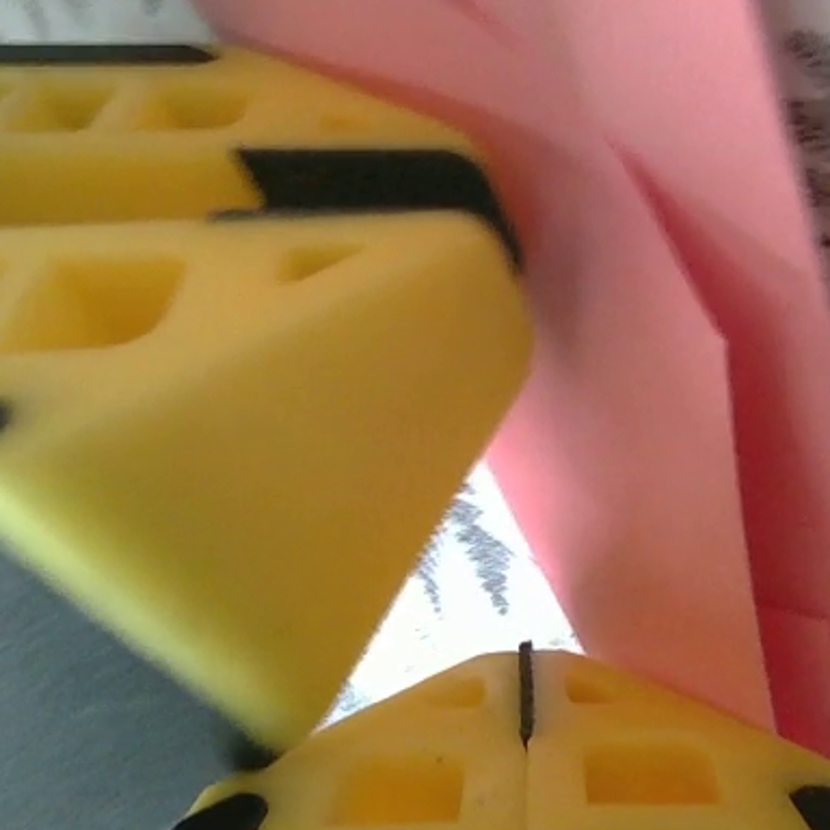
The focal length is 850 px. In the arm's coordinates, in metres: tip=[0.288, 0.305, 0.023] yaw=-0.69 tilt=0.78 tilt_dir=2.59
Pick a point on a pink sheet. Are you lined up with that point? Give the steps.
Pink sheet: at (550, 1)
Where the gripper would land, going straight down: (588, 636)
Gap right in the image ~ -0.005 m
Gap up in the image ~ 0.070 m
Image right, in the arm's axes = (cos(yaw), sin(yaw)) = (cos(-0.69), sin(-0.69)) = (0.771, -0.637)
Image up, in the arm's axes = (-sin(yaw), cos(yaw)) = (0.637, 0.771)
Move = gap right * image right + gap up * image up = -0.005 * (0.771, -0.637) + 0.070 * (0.637, 0.771) = (0.041, 0.057) m
New position = tip + move = (0.288, 0.305) + (0.041, 0.057) = (0.329, 0.362) m
Distance to move = sqrt(0.041**2 + 0.057**2) = 0.070 m
Lined up (within 0.02 m)? 0.070 >= 0.02, so no
